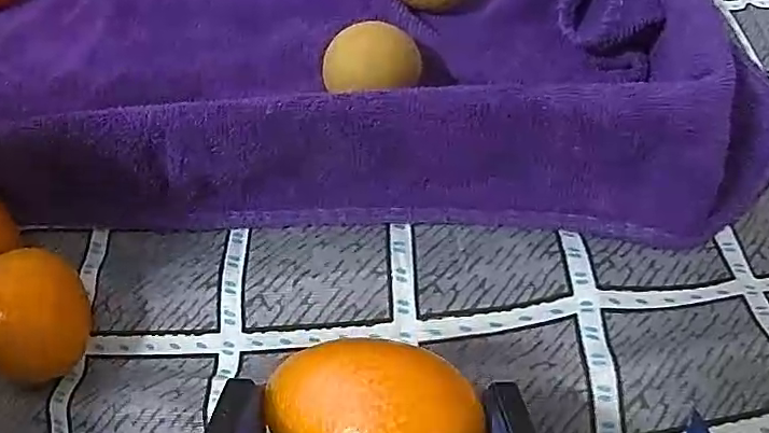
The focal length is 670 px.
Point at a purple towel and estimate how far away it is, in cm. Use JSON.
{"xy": [152, 88], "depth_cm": 20.7}
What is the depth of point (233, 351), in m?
0.154
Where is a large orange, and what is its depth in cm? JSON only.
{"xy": [379, 423], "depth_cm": 10.1}
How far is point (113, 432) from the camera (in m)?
0.144
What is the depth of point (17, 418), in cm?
14.8
